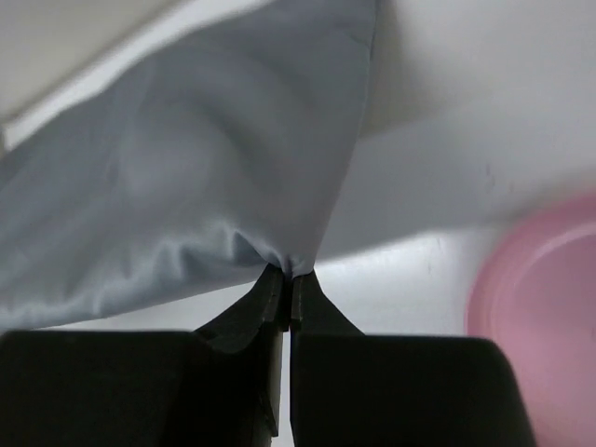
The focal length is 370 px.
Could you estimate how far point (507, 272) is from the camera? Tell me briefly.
Somewhere near 27.4 centimeters.
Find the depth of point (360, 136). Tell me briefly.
Somewhere near 33.0 centimeters.
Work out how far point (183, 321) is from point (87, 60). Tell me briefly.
Close to 40.6 centimeters.
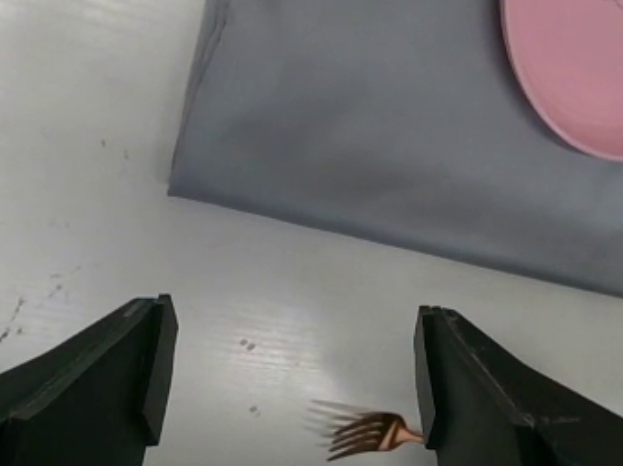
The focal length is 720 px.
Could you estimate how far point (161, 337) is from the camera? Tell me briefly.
Somewhere near 15.0 centimeters.
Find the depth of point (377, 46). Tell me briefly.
Somewhere near 36.1 centimeters.
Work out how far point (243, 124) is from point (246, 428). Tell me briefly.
Close to 17.3 centimeters.
